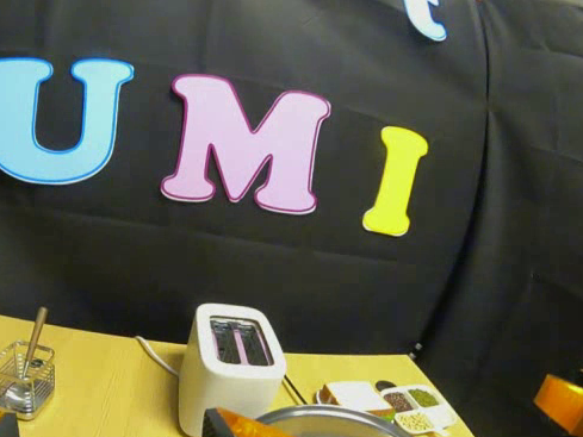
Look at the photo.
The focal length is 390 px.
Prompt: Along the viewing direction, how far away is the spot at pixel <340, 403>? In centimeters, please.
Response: 57.6 centimeters

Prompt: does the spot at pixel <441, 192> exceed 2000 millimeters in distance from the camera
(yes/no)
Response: no

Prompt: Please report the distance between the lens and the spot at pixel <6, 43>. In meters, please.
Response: 0.579 meters

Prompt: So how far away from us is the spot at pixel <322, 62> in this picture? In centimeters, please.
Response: 84.7 centimeters

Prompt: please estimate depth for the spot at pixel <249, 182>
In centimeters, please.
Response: 83.9 centimeters

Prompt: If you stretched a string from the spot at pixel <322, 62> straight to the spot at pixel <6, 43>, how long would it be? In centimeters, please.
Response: 70.6 centimeters

